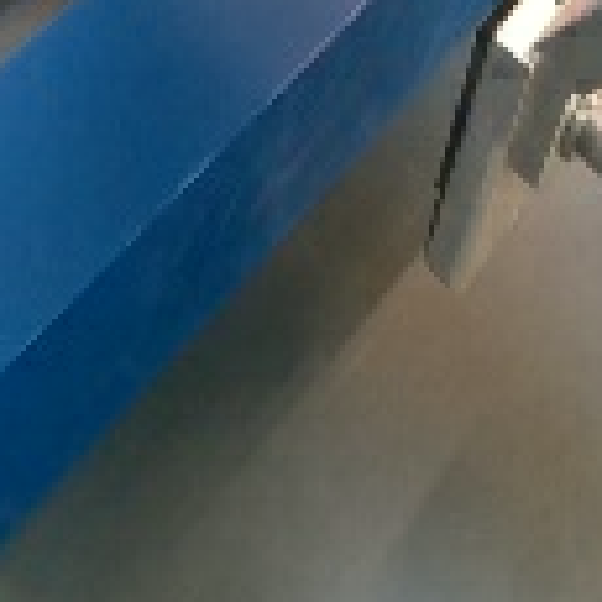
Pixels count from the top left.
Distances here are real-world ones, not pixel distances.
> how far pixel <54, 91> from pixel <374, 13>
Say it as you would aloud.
six centimetres
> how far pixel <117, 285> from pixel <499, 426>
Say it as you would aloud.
seven centimetres
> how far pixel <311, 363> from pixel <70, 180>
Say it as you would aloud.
five centimetres
